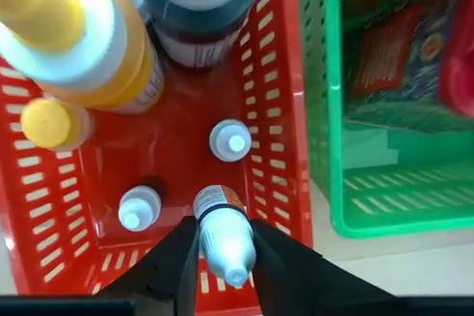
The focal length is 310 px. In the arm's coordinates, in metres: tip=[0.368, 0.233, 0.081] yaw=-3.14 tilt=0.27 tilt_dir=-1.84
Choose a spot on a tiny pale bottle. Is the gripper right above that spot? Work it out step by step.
Tiny pale bottle: pixel (223, 240)
Going straight down, the gripper lands at: (224, 230)
Gap right in the picture ~ -0.004 m
Gap up in the picture ~ 0.003 m
Picture right, in the arm's axes = (cos(yaw), sin(yaw)) = (cos(-3.14), sin(-3.14)) = (-1.000, -0.002)
Picture up, in the arm's axes = (-sin(yaw), cos(yaw)) = (0.002, -1.000)
Move = gap right * picture right + gap up * picture up = -0.004 * (-1.000, -0.002) + 0.003 * (0.002, -1.000) = (0.004, -0.003) m
New position = tip + move = (0.368, 0.233) + (0.004, -0.003) = (0.372, 0.230) m
Length of the move = sqrt(0.004**2 + (-0.003)**2) = 0.005 m
Lined up (within 0.02 m)? 0.005 < 0.02, so yes
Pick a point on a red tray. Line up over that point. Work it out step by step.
Red tray: pixel (39, 193)
Going straight down, the gripper lands at: (224, 230)
Gap right in the picture ~ -0.074 m
Gap up in the picture ~ 0.010 m
Picture right, in the arm's axes = (cos(yaw), sin(yaw)) = (cos(-3.14), sin(-3.14)) = (-1.000, -0.002)
Picture up, in the arm's axes = (-sin(yaw), cos(yaw)) = (0.002, -1.000)
Move = gap right * picture right + gap up * picture up = -0.074 * (-1.000, -0.002) + 0.010 * (0.002, -1.000) = (0.074, -0.010) m
New position = tip + move = (0.368, 0.233) + (0.074, -0.010) = (0.442, 0.223) m
Length of the move = sqrt(0.074**2 + (-0.010)**2) = 0.075 m
Lined up before the move (within 0.02 m)? 0.075 >= 0.02, so no
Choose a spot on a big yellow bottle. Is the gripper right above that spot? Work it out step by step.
Big yellow bottle: pixel (87, 48)
Going straight down, the gripper lands at: (224, 230)
Gap right in the picture ~ -0.037 m
Gap up in the picture ~ 0.050 m
Picture right, in the arm's axes = (cos(yaw), sin(yaw)) = (cos(-3.14), sin(-3.14)) = (-1.000, -0.002)
Picture up, in the arm's axes = (-sin(yaw), cos(yaw)) = (0.002, -1.000)
Move = gap right * picture right + gap up * picture up = -0.037 * (-1.000, -0.002) + 0.050 * (0.002, -1.000) = (0.037, -0.050) m
New position = tip + move = (0.368, 0.233) + (0.037, -0.050) = (0.405, 0.183) m
Length of the move = sqrt(0.037**2 + (-0.050)**2) = 0.062 m
Lined up (within 0.02 m)? 0.062 >= 0.02, so no
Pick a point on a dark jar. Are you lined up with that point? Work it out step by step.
Dark jar: pixel (197, 28)
Going straight down, the gripper lands at: (224, 230)
Gap right in the picture ~ -0.011 m
Gap up in the picture ~ 0.063 m
Picture right, in the arm's axes = (cos(yaw), sin(yaw)) = (cos(-3.14), sin(-3.14)) = (-1.000, -0.002)
Picture up, in the arm's axes = (-sin(yaw), cos(yaw)) = (0.002, -1.000)
Move = gap right * picture right + gap up * picture up = -0.011 * (-1.000, -0.002) + 0.063 * (0.002, -1.000) = (0.011, -0.063) m
New position = tip + move = (0.368, 0.233) + (0.011, -0.063) = (0.379, 0.170) m
Length of the move = sqrt(0.011**2 + (-0.063)**2) = 0.064 m
Lined up (within 0.02 m)? 0.064 >= 0.02, so no
